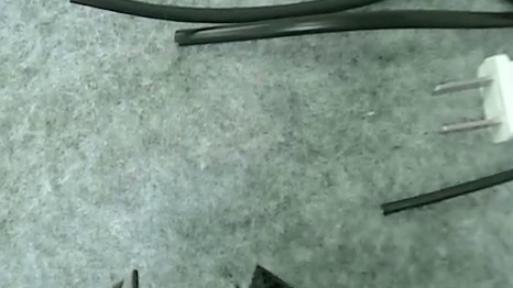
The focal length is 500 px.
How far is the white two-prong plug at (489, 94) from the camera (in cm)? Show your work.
True size ≈ 2.0 cm
Edges: (489, 58), (489, 128)
Size in the image = 128 - 58 = 70 px
Distance from the camera = focal length × true size / size in the image = 500 × 2.0 / 70 = 14.3 cm
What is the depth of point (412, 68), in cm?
16.1
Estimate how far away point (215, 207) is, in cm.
16.2
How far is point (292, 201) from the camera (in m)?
0.159
